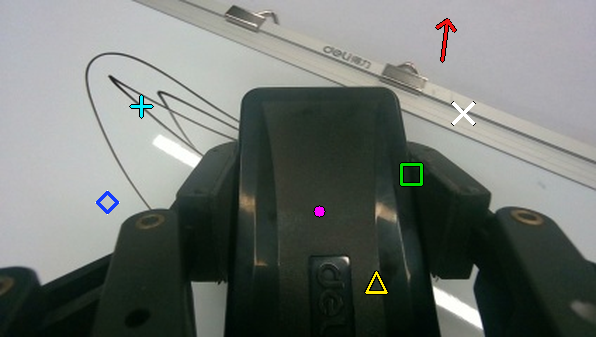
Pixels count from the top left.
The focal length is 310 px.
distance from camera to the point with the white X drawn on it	12.4 cm
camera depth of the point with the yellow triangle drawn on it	6.9 cm
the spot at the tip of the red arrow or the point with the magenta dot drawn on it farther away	the spot at the tip of the red arrow
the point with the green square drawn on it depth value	8.6 cm
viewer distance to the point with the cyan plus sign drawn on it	12.9 cm
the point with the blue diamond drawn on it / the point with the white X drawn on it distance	14.3 cm
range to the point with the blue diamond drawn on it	11.3 cm
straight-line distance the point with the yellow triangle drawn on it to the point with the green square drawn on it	3.2 cm
